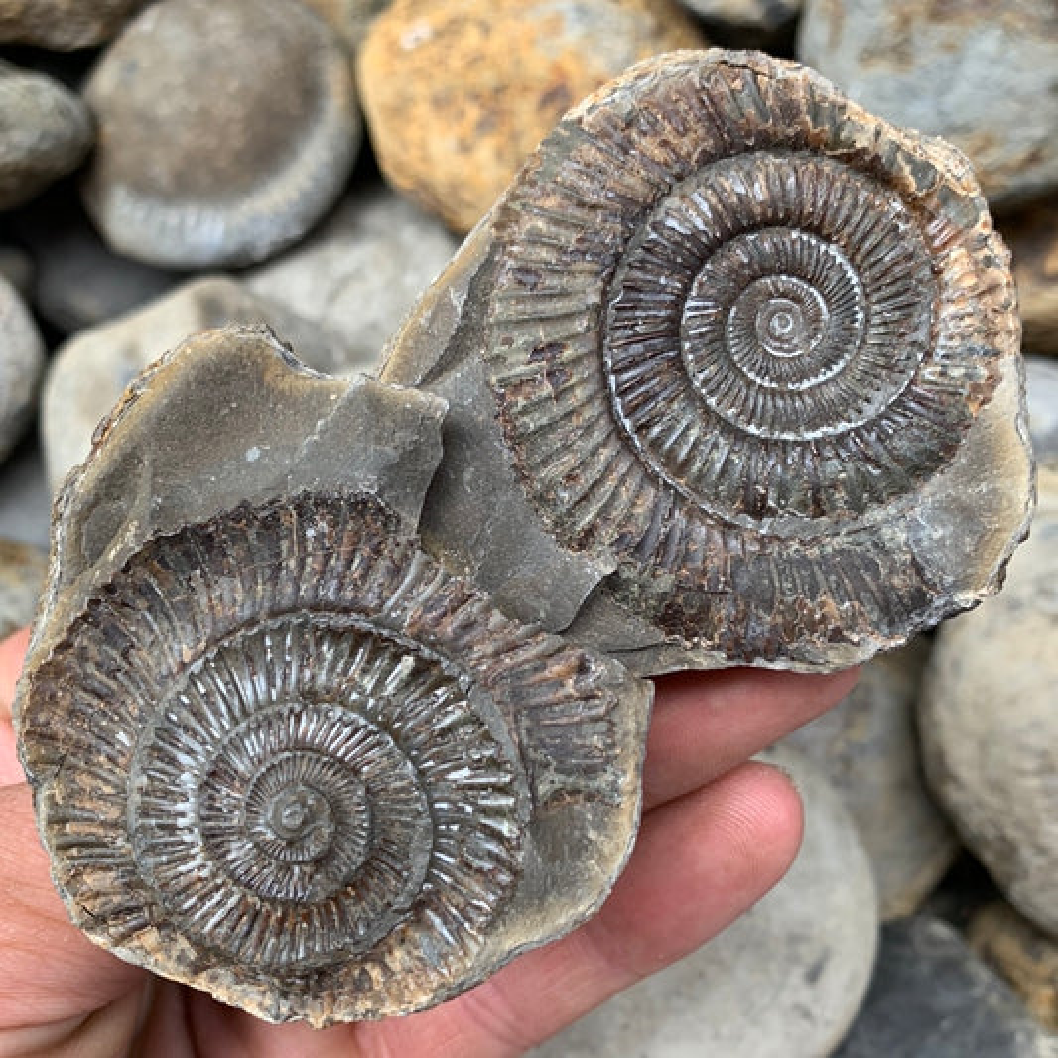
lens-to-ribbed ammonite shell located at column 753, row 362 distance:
248 millimeters
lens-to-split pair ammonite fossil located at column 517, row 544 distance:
249 millimeters
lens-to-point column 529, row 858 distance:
237 millimeters
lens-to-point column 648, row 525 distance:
249 millimeters
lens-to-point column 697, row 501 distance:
251 millimeters
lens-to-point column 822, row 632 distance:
251 millimeters
